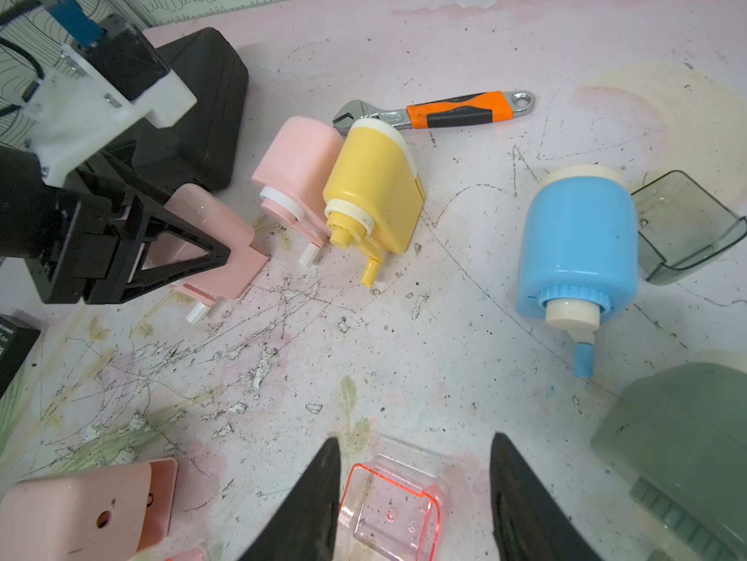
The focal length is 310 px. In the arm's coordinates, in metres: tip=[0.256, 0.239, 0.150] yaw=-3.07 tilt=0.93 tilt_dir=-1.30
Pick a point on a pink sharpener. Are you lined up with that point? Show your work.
Pink sharpener: at (295, 166)
Where the gripper would land, going straight down: (462, 443)
Error right in the picture ≈ -0.104 m
Error up in the picture ≈ 0.173 m
Picture right, in the arm's axes = (cos(yaw), sin(yaw)) = (cos(-3.07), sin(-3.07)) = (-0.997, -0.072)
Picture up, in the arm's axes = (-sin(yaw), cos(yaw)) = (0.072, -0.997)
Move = error right × picture right + error up × picture up = -0.104 × (-0.997, -0.072) + 0.173 × (0.072, -0.997) = (0.116, -0.165) m
Goal = tip + move = (0.256, 0.239) + (0.116, -0.165) = (0.372, 0.074) m
Distance to move = √(0.116² + (-0.165)²) = 0.202 m
Lined up (within 0.02 m)? 0.202 ≥ 0.02, so no
